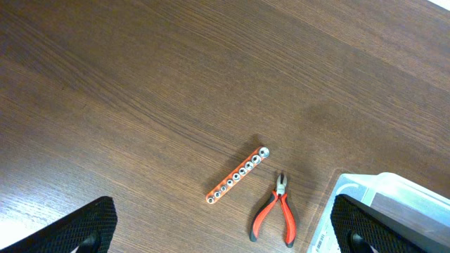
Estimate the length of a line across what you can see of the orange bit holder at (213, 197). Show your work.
Actual size ≈ 12.3 cm
Opposite edges: (207, 202), (266, 148)
Size in pixels = √((266 - 207)² + (202 - 148)²) = 80 px
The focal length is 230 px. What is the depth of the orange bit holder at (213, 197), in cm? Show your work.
Depth = focal length · actual size / size in pixels = 230 · 12.3 / 80 = 35.4 cm
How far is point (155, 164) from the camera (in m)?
0.354
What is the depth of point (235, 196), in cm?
35.8
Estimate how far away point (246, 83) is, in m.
0.378
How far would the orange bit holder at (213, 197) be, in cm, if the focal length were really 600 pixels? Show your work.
Depth = focal length · actual size / size in pixels = 600 · 12.3 / 80 = 92.2 cm
